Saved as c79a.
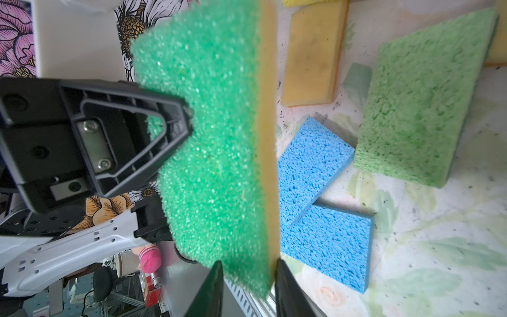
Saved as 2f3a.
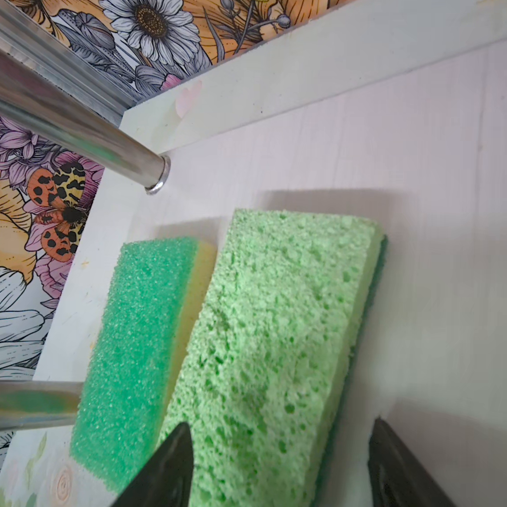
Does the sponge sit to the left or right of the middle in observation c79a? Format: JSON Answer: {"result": "right"}
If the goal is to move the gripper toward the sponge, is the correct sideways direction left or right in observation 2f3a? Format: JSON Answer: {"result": "left"}
